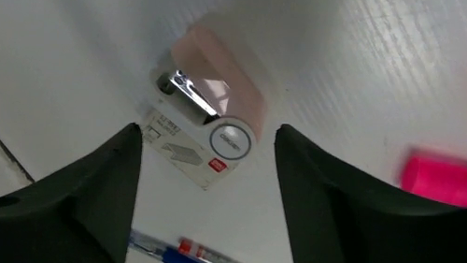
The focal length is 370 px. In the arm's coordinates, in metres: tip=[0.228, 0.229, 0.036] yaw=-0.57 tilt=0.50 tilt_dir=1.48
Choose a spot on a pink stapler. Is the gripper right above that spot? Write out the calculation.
Pink stapler: pixel (208, 101)
Where the gripper would land: (225, 96)
Error right in the image ≈ -0.009 m
Error up in the image ≈ -0.003 m
Image right, in the arm's axes = (cos(yaw), sin(yaw)) = (cos(-0.57), sin(-0.57)) = (0.842, -0.540)
Image up, in the arm's axes = (-sin(yaw), cos(yaw)) = (0.540, 0.842)
Move = error right * image right + error up * image up = -0.009 * (0.842, -0.540) + (-0.003) * (0.540, 0.842) = (-0.009, 0.002) m
New position = tip + move = (0.228, 0.229) + (-0.009, 0.002) = (0.219, 0.231) m
Distance to move = sqrt((-0.009)^2 + 0.002^2) = 0.009 m
Lined up (within 0.02 m)? 0.009 < 0.02, so yes
